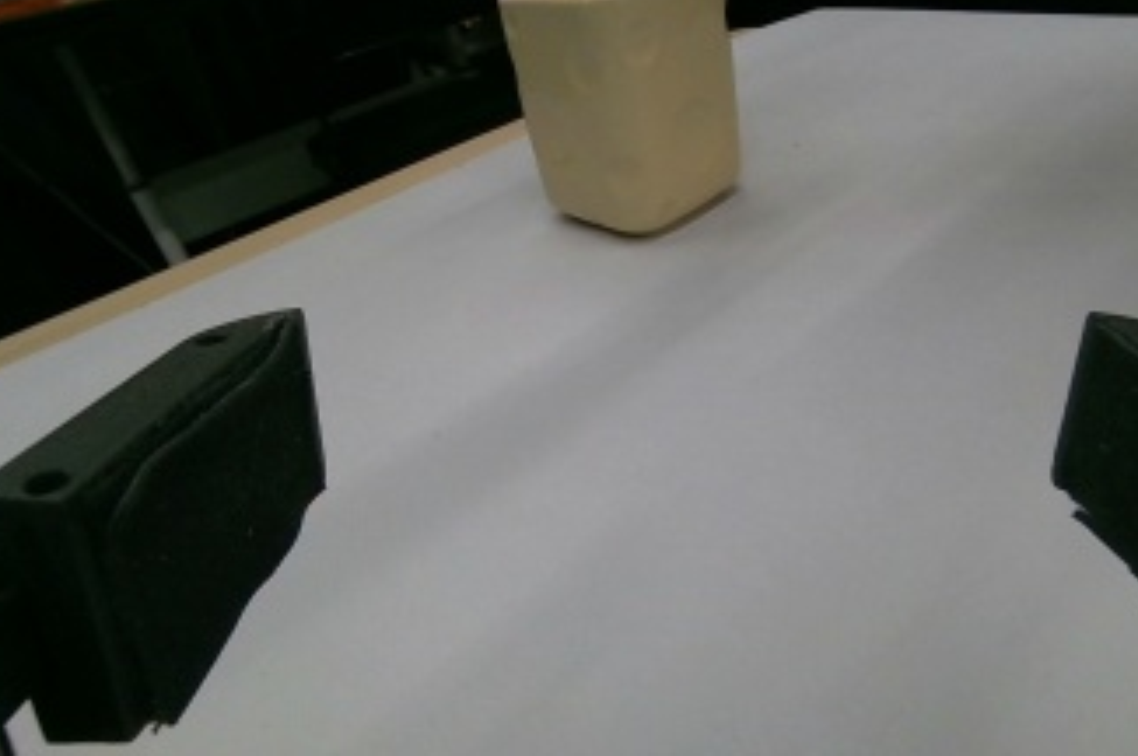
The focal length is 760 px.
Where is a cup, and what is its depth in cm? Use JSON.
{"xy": [614, 26], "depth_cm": 30.8}
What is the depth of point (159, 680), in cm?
6.4
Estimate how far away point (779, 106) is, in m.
0.500
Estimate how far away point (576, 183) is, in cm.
36.8
